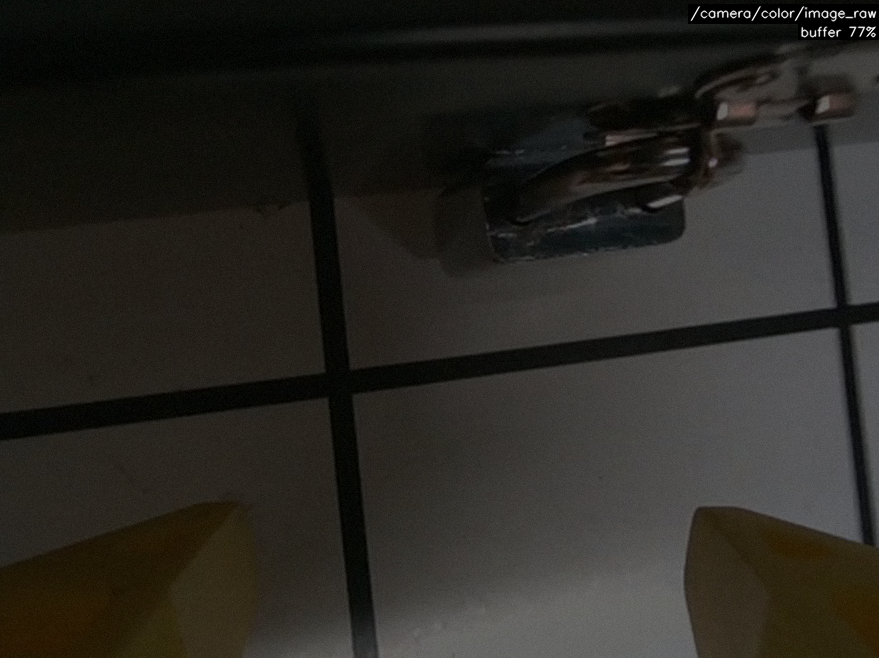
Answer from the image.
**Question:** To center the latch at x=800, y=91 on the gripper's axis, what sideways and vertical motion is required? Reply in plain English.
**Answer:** Needs 27 mm to the right and 55 mm up to point at the latch at x=800, y=91.

